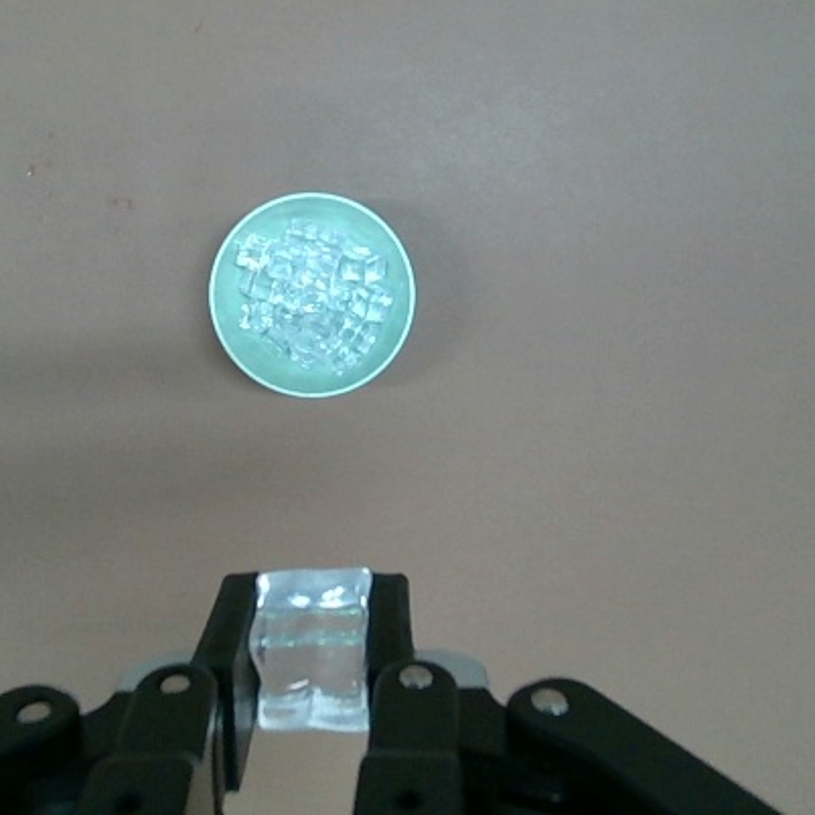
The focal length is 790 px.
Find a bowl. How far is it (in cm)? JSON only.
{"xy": [309, 232], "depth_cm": 53.3}
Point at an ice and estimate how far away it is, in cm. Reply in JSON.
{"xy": [309, 631], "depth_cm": 13.8}
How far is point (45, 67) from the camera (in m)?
0.538
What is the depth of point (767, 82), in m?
0.555
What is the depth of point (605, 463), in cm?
58.9
